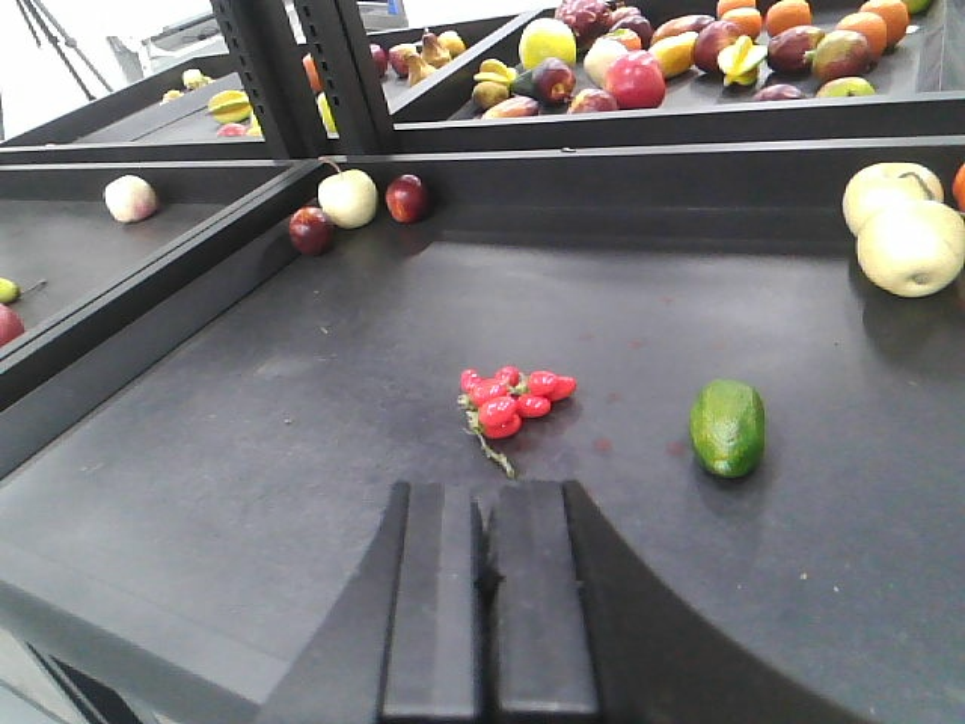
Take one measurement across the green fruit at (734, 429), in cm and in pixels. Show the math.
True size ≈ 4.7 cm
Edges: (691, 429), (763, 429)
Size in the image = 763 − 691 = 72 px
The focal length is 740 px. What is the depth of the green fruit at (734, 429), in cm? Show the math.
Distance from the camera = focal length × true size / size in the image = 740 × 4.7 / 72 = 48.3 cm
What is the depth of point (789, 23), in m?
1.269
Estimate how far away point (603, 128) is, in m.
1.007
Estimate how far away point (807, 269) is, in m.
0.728
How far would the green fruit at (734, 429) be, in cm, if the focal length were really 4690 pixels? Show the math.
Distance from the camera = focal length × true size / size in the image = 4690 × 4.7 / 72 = 306.2 cm
